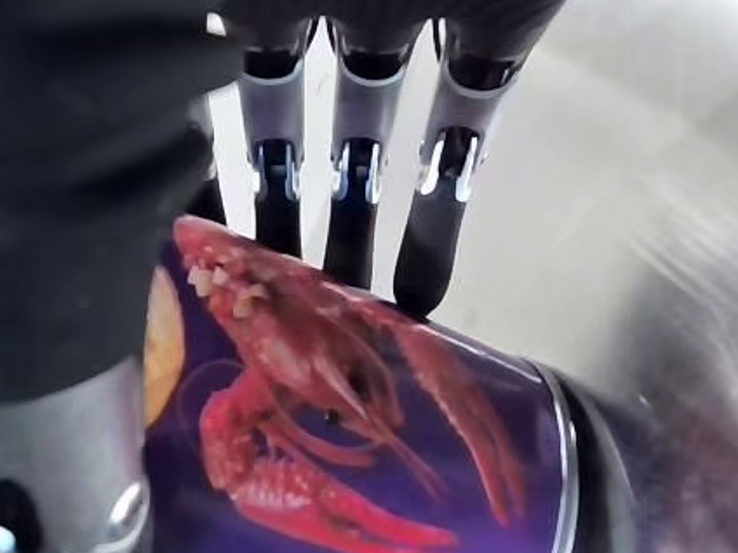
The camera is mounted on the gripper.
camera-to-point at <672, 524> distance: 0.145 m.
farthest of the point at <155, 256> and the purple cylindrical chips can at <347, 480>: The purple cylindrical chips can at <347, 480>.
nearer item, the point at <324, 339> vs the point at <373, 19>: The point at <373, 19>.
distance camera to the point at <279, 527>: 0.094 m.
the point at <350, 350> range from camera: 0.106 m.
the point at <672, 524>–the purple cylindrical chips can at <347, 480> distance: 0.094 m.
